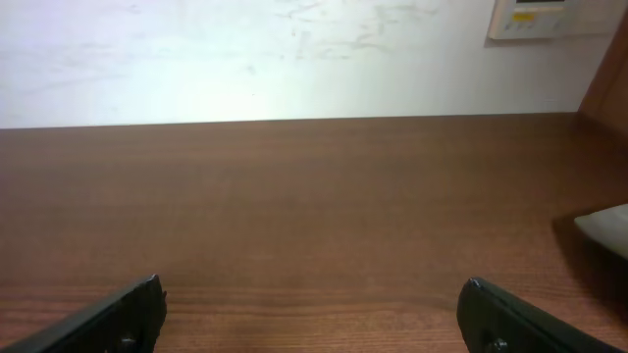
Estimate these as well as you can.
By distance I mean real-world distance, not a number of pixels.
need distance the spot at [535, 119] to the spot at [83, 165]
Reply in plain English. Approximately 790 millimetres.
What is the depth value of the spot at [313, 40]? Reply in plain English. The spot at [313, 40] sits about 540 millimetres away.
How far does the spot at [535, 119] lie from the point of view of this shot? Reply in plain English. Its depth is about 592 millimetres.
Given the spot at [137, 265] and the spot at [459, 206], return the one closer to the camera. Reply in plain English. I'd say the spot at [137, 265].
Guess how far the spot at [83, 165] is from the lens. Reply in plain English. About 497 millimetres.
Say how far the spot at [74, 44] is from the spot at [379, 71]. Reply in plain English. Straight line: 528 millimetres.
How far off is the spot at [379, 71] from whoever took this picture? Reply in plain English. 569 millimetres from the camera.
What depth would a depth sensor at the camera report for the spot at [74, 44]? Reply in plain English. Roughly 536 millimetres from the viewpoint.
